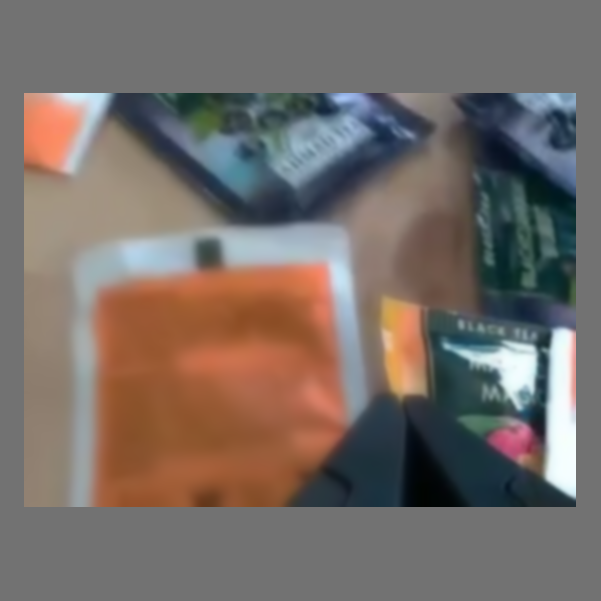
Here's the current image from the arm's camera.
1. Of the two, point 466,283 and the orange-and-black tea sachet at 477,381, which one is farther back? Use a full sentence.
Of point 466,283 and the orange-and-black tea sachet at 477,381, the one sitting further away is point 466,283.
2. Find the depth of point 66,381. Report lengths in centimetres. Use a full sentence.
Measured from the camera, point 66,381 is 13.7 cm away.
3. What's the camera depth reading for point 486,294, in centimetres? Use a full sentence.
The camera depth at point 486,294 is 14.8 cm.
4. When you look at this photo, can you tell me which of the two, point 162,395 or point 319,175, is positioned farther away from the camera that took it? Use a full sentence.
Comparing how far point 162,395 and point 319,175 are from the camera, the farther is point 319,175.
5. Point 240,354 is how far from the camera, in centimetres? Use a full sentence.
Seen from the camera, point 240,354 lies at a depth of 13.8 cm.
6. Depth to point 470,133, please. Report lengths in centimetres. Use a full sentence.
Seen from the camera, point 470,133 lies at a depth of 17.7 cm.
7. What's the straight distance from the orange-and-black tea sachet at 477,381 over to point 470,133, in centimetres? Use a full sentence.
Going straight from the orange-and-black tea sachet at 477,381 to point 470,133 covers 8.6 cm.
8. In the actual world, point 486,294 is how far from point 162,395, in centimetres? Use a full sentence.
The segment joining point 486,294 and point 162,395 has a length of 8.3 cm.
